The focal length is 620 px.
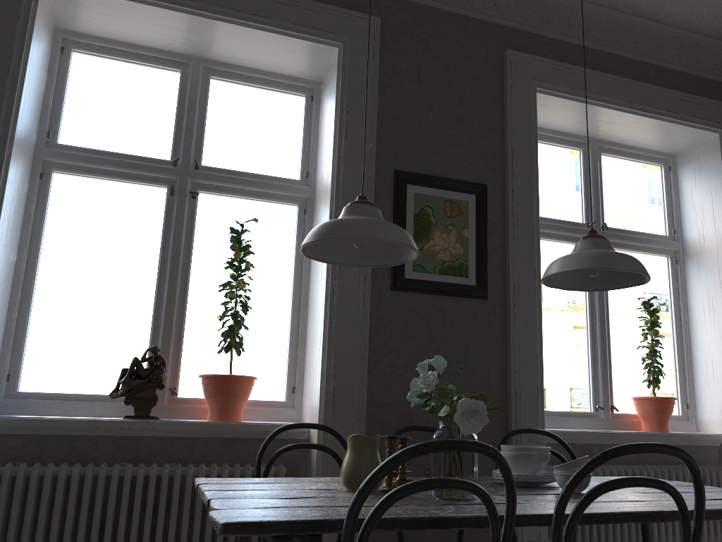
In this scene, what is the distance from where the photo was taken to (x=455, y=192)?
3.23 m

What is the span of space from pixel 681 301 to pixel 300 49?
2862 millimetres

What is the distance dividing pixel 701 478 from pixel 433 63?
99.1 inches

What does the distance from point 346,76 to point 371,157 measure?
0.43 meters

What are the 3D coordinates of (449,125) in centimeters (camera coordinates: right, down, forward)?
(33, -77, 331)

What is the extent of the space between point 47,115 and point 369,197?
1.59 meters

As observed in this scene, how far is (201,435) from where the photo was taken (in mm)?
2771

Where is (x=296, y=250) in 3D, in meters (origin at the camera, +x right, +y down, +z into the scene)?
(-0.48, -0.11, 3.30)

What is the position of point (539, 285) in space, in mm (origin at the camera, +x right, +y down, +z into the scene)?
(790, 76, 3268)

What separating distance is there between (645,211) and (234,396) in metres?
7.55

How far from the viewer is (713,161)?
3997mm

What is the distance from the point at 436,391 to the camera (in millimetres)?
1779

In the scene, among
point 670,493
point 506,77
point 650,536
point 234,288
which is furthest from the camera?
point 506,77

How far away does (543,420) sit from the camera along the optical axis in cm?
312

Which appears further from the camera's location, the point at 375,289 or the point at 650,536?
the point at 375,289

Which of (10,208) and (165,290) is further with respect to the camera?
(165,290)

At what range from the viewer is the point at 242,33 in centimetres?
308

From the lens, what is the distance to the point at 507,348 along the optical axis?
3.15 m

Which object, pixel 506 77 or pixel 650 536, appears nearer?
pixel 650 536

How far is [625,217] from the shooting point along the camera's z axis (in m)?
8.69

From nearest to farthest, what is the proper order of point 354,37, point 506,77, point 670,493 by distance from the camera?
1. point 670,493
2. point 354,37
3. point 506,77

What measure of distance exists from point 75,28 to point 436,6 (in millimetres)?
1857

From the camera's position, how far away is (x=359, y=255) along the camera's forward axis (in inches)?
85.0
